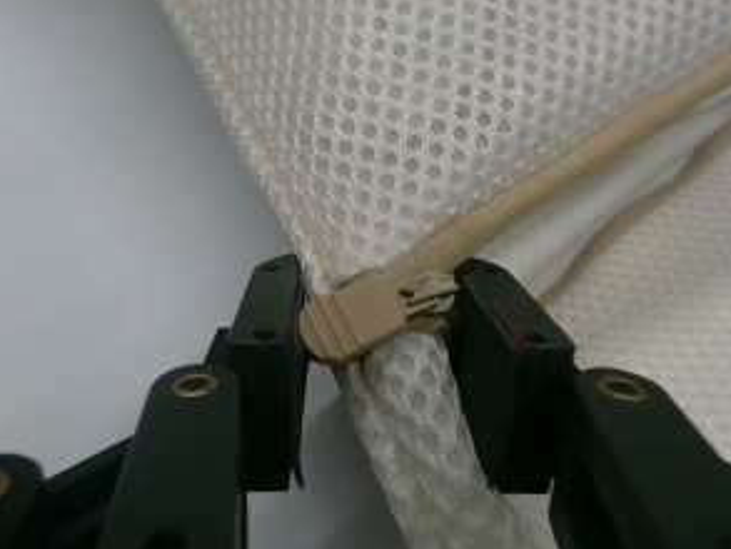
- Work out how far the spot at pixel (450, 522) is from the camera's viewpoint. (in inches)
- I'd say 3 inches.
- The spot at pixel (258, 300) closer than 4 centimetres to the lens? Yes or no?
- No.
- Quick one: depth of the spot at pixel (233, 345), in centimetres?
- The camera is 7 centimetres from the spot at pixel (233, 345).
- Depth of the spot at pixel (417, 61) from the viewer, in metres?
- Approximately 0.11 metres.
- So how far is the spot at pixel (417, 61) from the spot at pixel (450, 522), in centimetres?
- roughly 8 centimetres
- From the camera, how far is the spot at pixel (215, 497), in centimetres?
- I'd estimate 5 centimetres.
